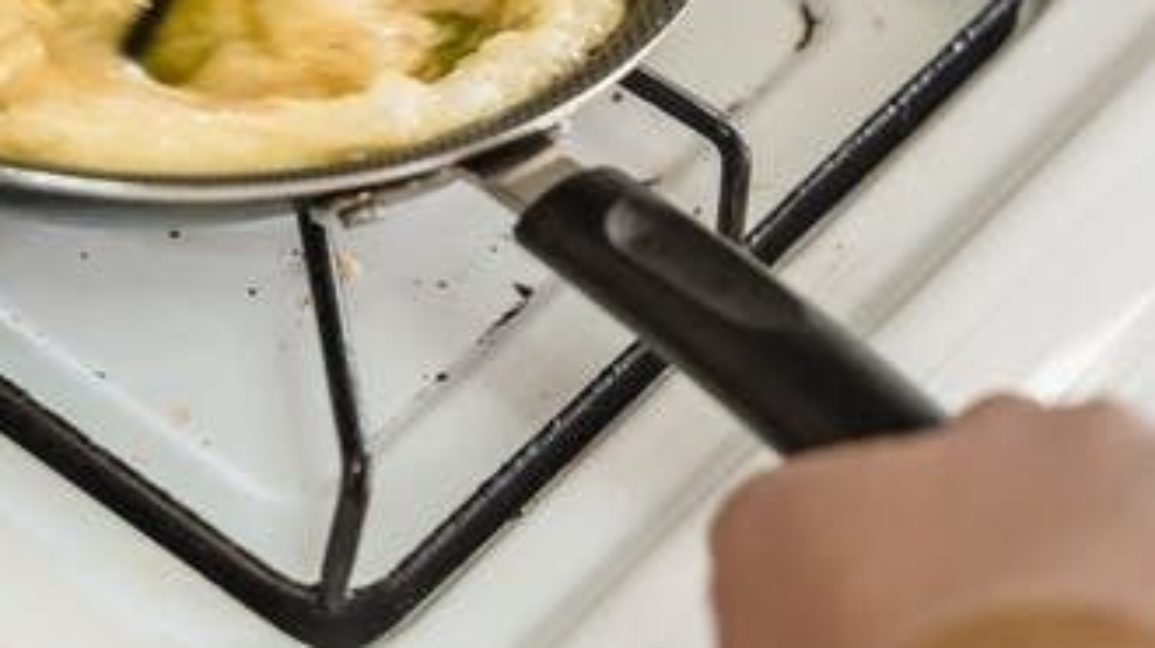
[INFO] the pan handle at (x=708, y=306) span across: 0.9 inches
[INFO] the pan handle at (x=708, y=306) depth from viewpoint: 42.8 inches
